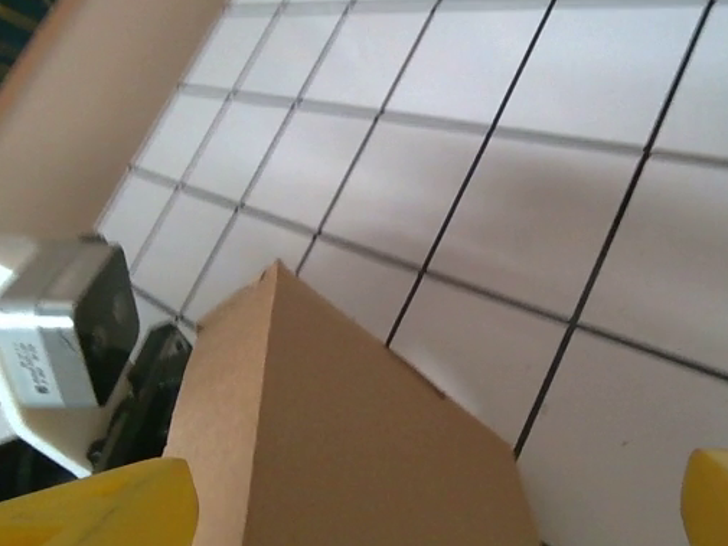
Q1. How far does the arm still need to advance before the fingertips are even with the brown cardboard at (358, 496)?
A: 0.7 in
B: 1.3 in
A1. B

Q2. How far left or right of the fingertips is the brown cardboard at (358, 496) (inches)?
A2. left: 0.7 in

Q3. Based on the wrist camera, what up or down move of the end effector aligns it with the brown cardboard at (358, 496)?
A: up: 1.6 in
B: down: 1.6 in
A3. B

